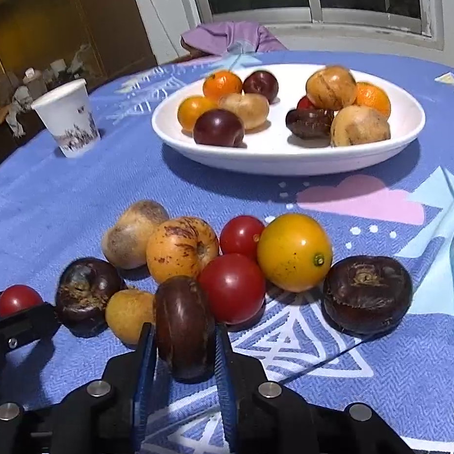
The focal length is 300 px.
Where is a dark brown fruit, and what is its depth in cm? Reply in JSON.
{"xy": [184, 326], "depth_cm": 11.3}
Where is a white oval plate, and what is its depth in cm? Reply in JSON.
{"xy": [286, 157], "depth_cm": 16.3}
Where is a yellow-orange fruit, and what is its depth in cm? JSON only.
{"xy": [294, 251], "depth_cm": 12.3}
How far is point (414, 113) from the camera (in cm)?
18.4
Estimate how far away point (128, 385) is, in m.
0.082
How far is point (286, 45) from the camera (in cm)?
104.8
